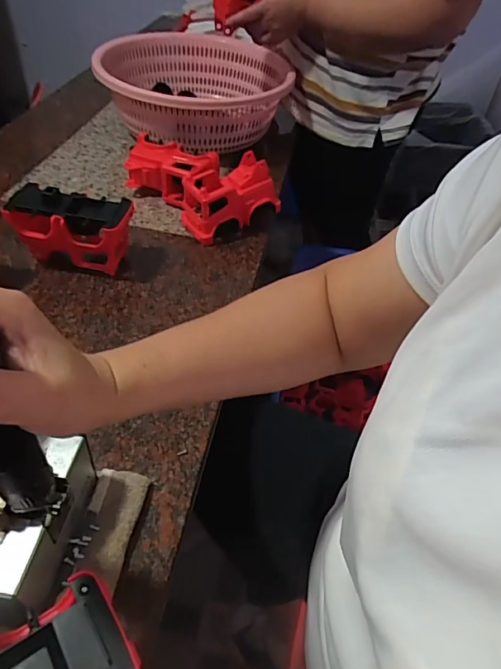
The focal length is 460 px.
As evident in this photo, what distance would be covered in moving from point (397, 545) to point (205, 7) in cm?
143.5

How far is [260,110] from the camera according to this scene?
876mm

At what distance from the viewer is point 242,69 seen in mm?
1070

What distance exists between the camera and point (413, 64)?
33.64 inches

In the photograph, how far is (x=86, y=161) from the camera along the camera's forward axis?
88.5 centimetres

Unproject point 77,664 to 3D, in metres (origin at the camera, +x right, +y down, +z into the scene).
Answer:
(-0.101, 0.193, 0.272)

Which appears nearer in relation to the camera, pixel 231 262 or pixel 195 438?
pixel 195 438

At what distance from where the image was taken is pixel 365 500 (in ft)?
0.72

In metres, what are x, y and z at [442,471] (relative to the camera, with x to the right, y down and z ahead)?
(0.079, 0.056, 0.191)

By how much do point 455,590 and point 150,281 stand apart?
0.56m

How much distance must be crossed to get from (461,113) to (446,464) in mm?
2458

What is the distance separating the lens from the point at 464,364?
0.20 metres

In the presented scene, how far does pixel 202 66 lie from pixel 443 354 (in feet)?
3.60

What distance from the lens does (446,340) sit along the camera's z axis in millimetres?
219

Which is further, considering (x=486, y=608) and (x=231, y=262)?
(x=231, y=262)

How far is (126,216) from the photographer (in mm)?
622

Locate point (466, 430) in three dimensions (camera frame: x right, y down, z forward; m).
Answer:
(0.088, 0.039, 0.190)

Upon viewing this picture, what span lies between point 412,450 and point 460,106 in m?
2.46

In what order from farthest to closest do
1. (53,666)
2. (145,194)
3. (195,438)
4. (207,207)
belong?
1. (145,194)
2. (207,207)
3. (195,438)
4. (53,666)

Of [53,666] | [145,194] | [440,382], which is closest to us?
[440,382]

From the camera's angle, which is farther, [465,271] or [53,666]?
[53,666]

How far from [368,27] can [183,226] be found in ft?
1.45

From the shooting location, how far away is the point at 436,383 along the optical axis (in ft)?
0.69
